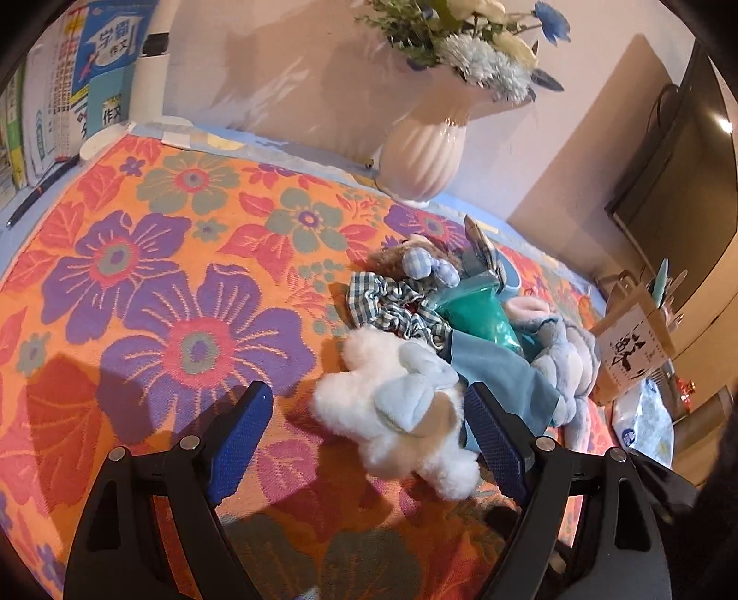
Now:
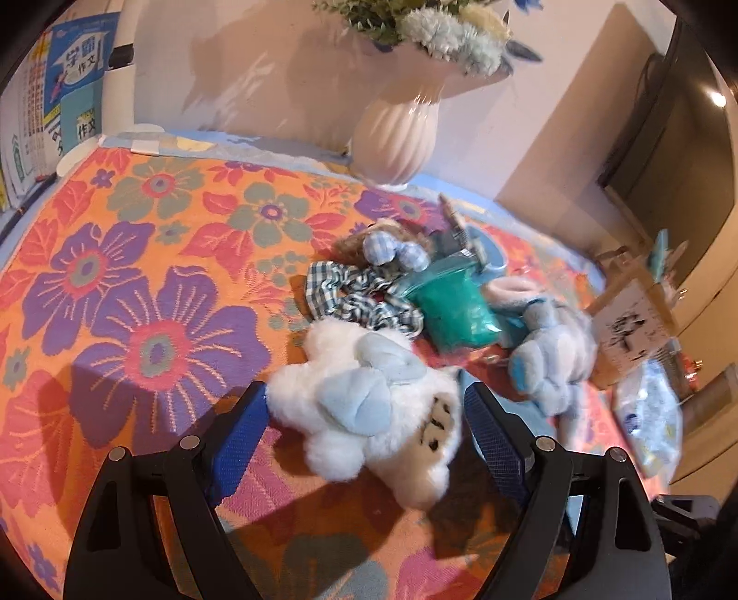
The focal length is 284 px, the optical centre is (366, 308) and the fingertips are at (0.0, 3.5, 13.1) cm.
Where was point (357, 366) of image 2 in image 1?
[406, 373]
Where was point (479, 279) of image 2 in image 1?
[499, 297]
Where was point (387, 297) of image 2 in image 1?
[420, 309]
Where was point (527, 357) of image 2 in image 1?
[542, 370]
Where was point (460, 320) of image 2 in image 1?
[486, 334]
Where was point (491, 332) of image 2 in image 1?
[512, 346]
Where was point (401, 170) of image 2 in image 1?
[427, 187]
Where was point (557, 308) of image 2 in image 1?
[568, 327]
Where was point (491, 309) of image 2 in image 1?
[511, 325]
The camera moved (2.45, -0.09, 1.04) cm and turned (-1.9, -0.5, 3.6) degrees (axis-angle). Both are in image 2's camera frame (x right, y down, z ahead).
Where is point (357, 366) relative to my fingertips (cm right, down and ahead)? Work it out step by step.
In image 1: (406, 373)
Lens distortion: small
With the camera's turn undone = (406, 373) rotated by (1.9, 0.5, -3.6) degrees = (412, 361)
Shift in x = 412 − 357 = 55 px
Pixels from centre = 412 − 366 = 46 px
Depth = (focal length × move right − pixels from centre × move ahead) / shift = (284 × 2.45 − 46 × 1.04) / 55 = (695.8 − 47.84) / 55 = 647.96 / 55 = 11.8 cm
Right of the camera = (x − centre x) × depth / focal length = (357 − 366) × 11.8 / 284 = -0.4 cm
Down from the camera = (y − centre y) × depth / focal length = (366 − 308) × 11.8 / 284 = 2.4 cm
Offset = (right, down, depth) − fingertips = (-0.4, 2.4, 11.8) − (0.0, 3.5, 13.1) = (-0.4, -1.1, -1.3) cm
Between the fingers? maybe
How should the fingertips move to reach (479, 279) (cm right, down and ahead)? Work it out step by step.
In image 1: (499, 297)
Lens distortion: too large to triangulate
Depth by eye ≈ 22.0 cm
Right of the camera ≈ 9.3 cm
Down from the camera ≈ -2.4 cm
Offset = (right, down, depth) − fingertips = (9.3, -2.4, 22.0) − (0.0, 3.5, 13.1) = (9.3, -5.9, 8.9) cm
Between the fingers? no
